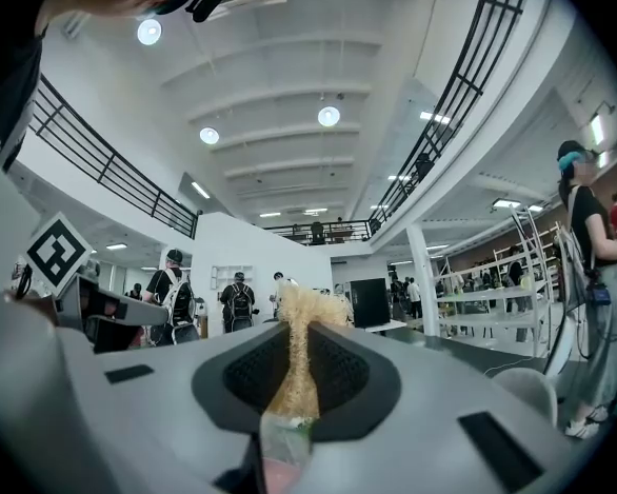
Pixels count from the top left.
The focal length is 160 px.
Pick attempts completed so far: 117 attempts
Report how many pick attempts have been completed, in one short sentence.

117 pick attempts have been completed so far.

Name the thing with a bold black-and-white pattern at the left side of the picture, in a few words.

a square fiducial marker

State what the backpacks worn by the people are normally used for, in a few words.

carrying belongings

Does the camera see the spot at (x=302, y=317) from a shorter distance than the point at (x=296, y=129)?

Yes.

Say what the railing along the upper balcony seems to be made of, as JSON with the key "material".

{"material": "metal"}

